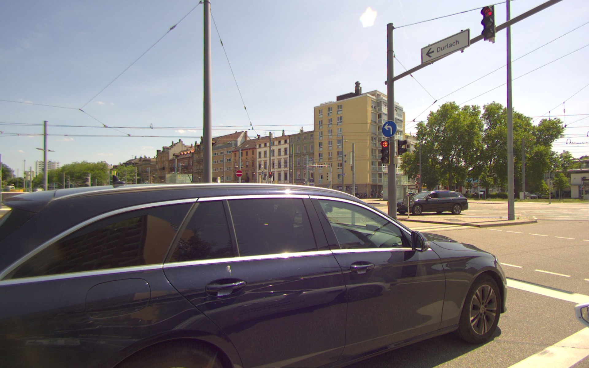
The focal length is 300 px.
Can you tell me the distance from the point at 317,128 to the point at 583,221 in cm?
6616

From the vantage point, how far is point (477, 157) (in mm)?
63914

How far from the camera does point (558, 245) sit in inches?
318

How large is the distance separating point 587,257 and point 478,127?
216 feet

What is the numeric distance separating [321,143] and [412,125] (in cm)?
2171

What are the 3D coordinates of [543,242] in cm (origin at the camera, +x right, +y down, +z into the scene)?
(680, 150, 831)

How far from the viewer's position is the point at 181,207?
1.82 metres

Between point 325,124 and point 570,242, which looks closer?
point 570,242

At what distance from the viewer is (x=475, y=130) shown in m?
59.8

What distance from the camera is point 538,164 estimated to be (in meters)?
61.3

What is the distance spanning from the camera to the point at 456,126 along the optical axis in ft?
190

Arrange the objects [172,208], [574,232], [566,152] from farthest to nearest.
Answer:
[566,152] > [574,232] > [172,208]

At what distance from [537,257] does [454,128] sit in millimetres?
57948

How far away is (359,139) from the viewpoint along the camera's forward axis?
69.2 metres

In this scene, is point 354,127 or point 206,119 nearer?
point 206,119

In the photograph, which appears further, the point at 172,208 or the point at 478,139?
the point at 478,139

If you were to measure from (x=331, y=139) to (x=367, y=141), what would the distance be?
9676mm

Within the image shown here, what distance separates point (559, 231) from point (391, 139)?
6621 cm

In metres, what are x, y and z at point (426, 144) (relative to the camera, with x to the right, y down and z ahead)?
(28.56, -8.89, 66.55)

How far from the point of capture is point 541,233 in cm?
1005

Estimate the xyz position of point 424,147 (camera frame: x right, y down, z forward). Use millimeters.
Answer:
(28015, -8165, 66185)

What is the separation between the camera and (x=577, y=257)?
6719 millimetres

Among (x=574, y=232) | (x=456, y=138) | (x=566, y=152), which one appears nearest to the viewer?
(x=574, y=232)
